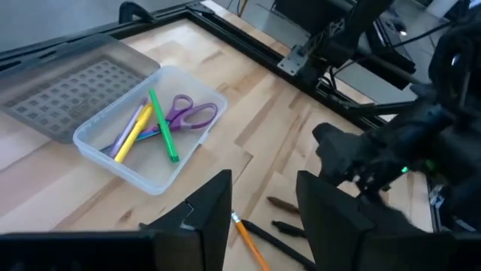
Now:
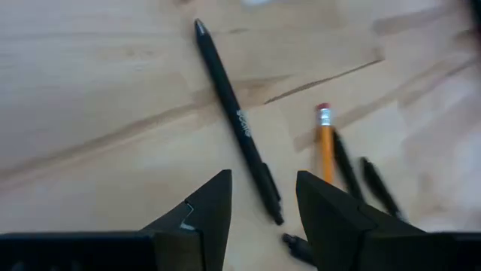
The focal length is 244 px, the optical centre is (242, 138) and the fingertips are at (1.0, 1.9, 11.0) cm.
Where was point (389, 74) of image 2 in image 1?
[262, 160]
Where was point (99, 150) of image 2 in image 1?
out of view
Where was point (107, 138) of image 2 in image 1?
out of view
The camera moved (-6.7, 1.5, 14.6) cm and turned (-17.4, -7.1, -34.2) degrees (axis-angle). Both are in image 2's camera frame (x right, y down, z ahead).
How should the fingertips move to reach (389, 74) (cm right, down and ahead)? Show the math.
Same point in image 1: (262, 160)
Lens distortion: small
Without the rotation = (262, 160) rotated by (17.4, 7.1, 34.2) degrees = (297, 106)
Parallax in x = 297 - 389 = -92 px
Pixels from centre = 297 - 242 = 55 px
Depth = (focal length × move right - pixels from centre × move ahead) / parallax = (244 × (-6.7) - 55 × 14.6) / (-92) = (-1634.8 - 803) / (-92) = -2437.8 / (-92) = 26.5 cm
Right of the camera ≈ 16.2 cm
Down from the camera ≈ -7.0 cm
From the fingertips = (right, down, depth) - fingertips = (16.2, -7.0, 26.5) - (1.0, 1.9, 11.0) = (15.2, -8.9, 15.5) cm
Is that point where the fingertips would close? no
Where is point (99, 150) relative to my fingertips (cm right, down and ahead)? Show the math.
Same point in image 1: out of view, so can't triangulate
Depth by eye ≈ 12.7 cm
Right of the camera = (x - centre x) × depth / focal length = (99 - 242) × 12.7 / 244 = -7.4 cm
Down from the camera = (y - centre y) × depth / focal length = (150 - 138) × 12.7 / 244 = 0.6 cm
From the fingertips = (right, down, depth) - fingertips = (-7.4, 0.6, 12.7) - (1.0, 1.9, 11.0) = (-8.4, -1.3, 1.7) cm
Is that point where the fingertips would close? no
